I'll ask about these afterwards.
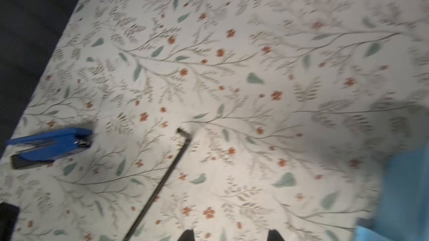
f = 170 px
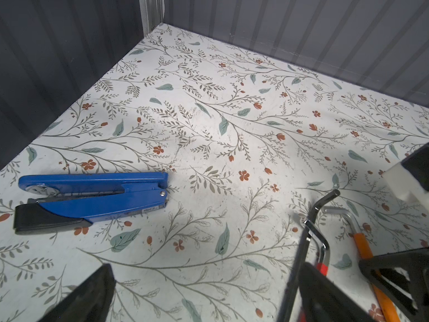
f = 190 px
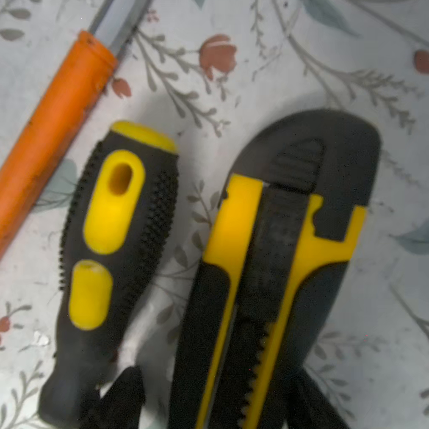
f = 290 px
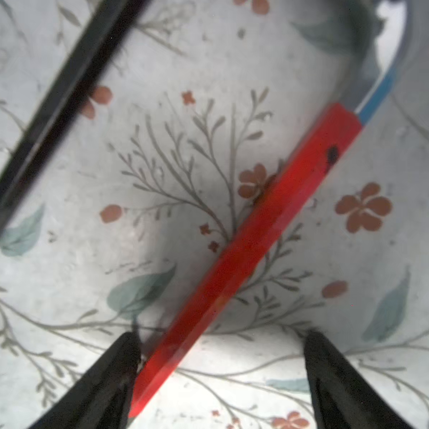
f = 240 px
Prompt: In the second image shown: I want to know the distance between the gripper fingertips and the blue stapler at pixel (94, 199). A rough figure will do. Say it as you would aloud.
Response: one hundred fifty-five millimetres

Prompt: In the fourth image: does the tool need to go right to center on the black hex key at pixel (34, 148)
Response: no

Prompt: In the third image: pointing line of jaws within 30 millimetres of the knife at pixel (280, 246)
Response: no

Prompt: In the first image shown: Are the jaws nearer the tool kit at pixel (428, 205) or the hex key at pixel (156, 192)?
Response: the tool kit

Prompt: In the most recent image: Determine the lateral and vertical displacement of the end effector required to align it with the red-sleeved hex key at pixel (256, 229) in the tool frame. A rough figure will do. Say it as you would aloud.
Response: twelve millimetres to the right, forty-seven millimetres up

